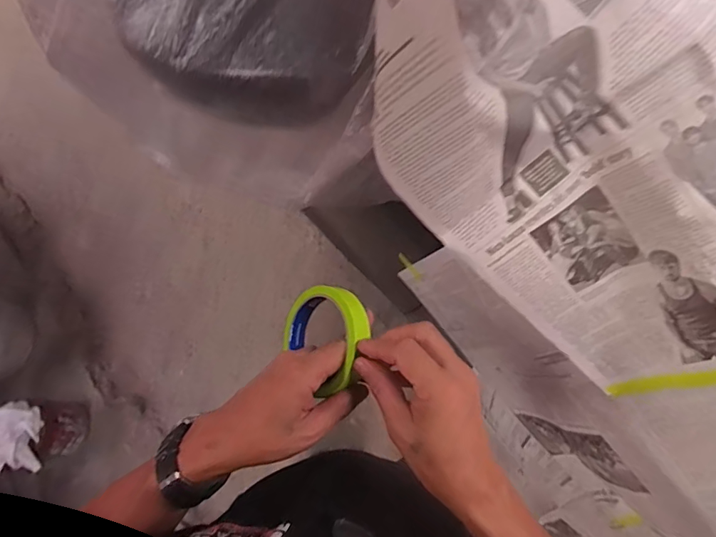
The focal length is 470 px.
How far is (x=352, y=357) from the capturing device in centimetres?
37.7

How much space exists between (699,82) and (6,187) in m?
1.835

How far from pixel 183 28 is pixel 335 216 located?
77.8 centimetres

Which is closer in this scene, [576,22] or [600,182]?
[576,22]

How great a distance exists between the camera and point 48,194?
1.544m

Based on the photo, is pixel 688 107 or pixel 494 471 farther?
pixel 688 107

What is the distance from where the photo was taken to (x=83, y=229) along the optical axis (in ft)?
4.938

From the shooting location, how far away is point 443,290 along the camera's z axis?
0.709 metres

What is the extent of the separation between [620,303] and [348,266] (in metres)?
1.137

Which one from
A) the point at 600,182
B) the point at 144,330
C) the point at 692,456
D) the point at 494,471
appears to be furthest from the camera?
the point at 144,330

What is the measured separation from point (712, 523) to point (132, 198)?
164.4cm

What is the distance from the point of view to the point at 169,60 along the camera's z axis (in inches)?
16.98

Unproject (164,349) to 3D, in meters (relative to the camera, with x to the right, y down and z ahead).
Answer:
(-0.589, 0.246, 1.435)

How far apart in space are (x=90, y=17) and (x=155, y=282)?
114.6 centimetres

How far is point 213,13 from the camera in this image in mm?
408

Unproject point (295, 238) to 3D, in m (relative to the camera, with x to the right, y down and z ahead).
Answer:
(-0.210, -0.099, 1.579)

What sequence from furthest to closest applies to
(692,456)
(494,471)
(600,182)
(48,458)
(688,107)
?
(48,458) > (692,456) > (600,182) > (688,107) > (494,471)

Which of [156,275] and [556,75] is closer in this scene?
[556,75]

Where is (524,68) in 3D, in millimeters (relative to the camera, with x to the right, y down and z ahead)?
(131, -157, 369)

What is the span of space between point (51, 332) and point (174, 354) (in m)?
0.335

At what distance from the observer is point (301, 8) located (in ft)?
1.323

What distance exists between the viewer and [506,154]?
411 millimetres

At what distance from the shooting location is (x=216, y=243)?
1.550 m
